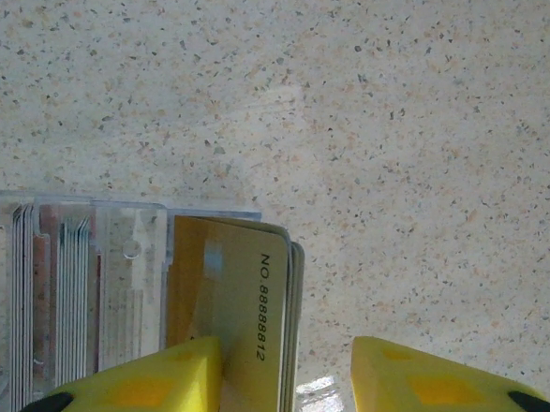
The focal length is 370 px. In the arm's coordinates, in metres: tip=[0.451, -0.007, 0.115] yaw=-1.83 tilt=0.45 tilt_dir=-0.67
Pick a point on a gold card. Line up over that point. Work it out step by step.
Gold card: at (233, 299)
Going straight down, the gripper lands at: (286, 354)
Error right in the image ≈ -0.013 m
Error up in the image ≈ 0.012 m
Image right, in the arm's axes = (cos(yaw), sin(yaw)) = (cos(-1.83), sin(-1.83)) = (-0.256, -0.967)
Image up, in the arm's axes = (-sin(yaw), cos(yaw)) = (0.967, -0.256)
Move = error right × image right + error up × image up = -0.013 × (-0.256, -0.967) + 0.012 × (0.967, -0.256) = (0.015, 0.009) m
New position = tip + move = (0.451, -0.007) + (0.015, 0.009) = (0.466, 0.002) m
Length of the move = √(0.015² + 0.009²) = 0.017 m
Lined up before the move (within 0.02 m)? 0.017 < 0.02, so yes
